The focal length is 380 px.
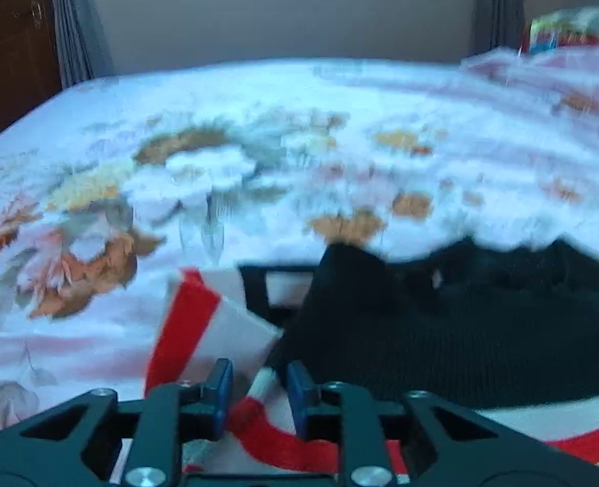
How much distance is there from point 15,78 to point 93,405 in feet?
7.205

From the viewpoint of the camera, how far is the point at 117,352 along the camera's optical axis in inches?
7.73

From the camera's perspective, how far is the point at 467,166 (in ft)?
1.261

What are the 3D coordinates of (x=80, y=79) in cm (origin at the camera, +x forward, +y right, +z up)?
(140.3, -94.9, 76.0)

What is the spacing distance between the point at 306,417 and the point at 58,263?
0.849ft

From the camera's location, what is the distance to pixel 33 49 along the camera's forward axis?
139.3 centimetres

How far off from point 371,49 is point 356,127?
1.275 meters

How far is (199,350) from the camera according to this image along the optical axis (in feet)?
0.522

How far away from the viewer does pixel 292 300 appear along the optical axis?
0.675 ft

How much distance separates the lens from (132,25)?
1423 millimetres

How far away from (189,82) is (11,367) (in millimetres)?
747

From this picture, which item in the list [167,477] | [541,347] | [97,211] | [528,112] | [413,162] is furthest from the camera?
[528,112]

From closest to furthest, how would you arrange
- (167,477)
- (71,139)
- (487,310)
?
(167,477)
(487,310)
(71,139)

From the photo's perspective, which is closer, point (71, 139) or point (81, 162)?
point (81, 162)

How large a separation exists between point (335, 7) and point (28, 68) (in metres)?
1.515

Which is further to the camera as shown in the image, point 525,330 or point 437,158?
point 437,158

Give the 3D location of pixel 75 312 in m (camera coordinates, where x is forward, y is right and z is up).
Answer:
(0.222, -0.149, -0.044)

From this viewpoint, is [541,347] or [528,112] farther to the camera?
[528,112]

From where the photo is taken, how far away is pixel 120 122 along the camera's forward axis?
57.0 cm

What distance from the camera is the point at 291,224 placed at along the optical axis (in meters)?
0.288

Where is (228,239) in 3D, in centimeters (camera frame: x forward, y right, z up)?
(27.7, -5.2, 0.3)

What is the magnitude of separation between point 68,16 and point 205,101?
1.294 meters

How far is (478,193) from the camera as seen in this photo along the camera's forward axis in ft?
1.110
